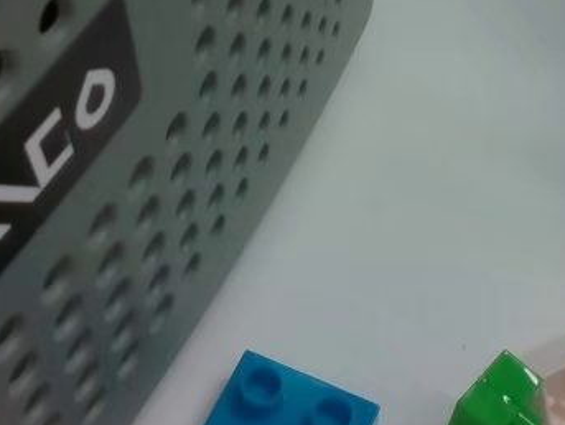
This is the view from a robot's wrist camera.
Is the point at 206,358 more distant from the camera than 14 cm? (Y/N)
Y

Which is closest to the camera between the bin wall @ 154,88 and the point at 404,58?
That would be the bin wall @ 154,88.

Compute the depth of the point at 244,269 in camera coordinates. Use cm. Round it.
It's about 24 cm away.

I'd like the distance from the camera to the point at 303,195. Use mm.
About 251 mm from the camera.

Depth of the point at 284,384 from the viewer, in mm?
Looks like 208 mm.

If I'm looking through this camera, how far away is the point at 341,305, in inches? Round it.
Depth: 9 in.

